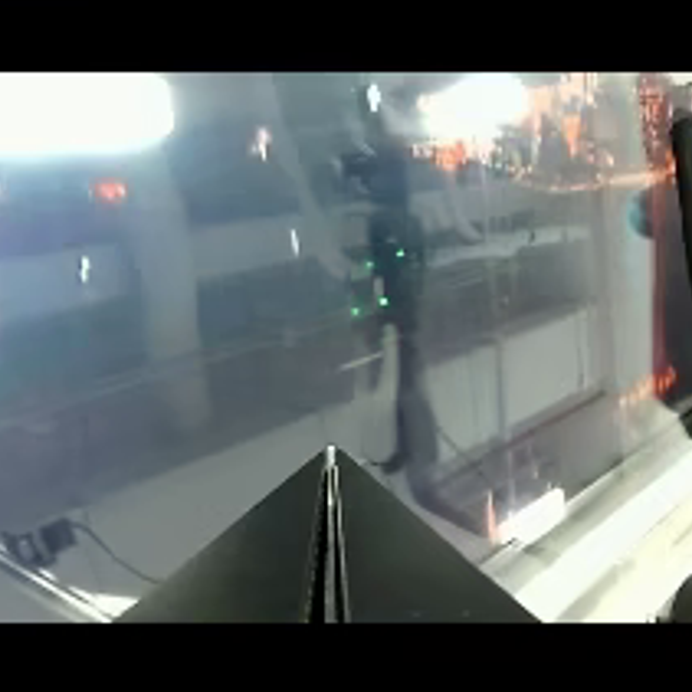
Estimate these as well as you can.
### How far from the camera would you say point (391, 355) is (m)?
0.476

### Range to point (355, 264) (m)?
0.449

### How far from the camera would you say point (362, 129) is (m)?
0.446

### How far does point (651, 204) lie from the point of view of this shot (m)?
0.708

### camera to point (119, 136) distance pls
(Unit: m)
0.341

### Depth check: is point (651, 336) in front of point (100, 591) from the camera's point of view?
nope

### Report the point-to-point distance between point (391, 355) and point (651, 336). (Unit: m)
0.355

